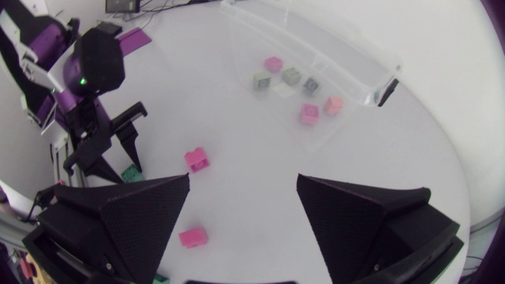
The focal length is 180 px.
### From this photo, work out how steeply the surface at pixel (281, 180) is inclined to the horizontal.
Around 0 degrees.

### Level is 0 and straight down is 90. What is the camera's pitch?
Around 61 degrees.

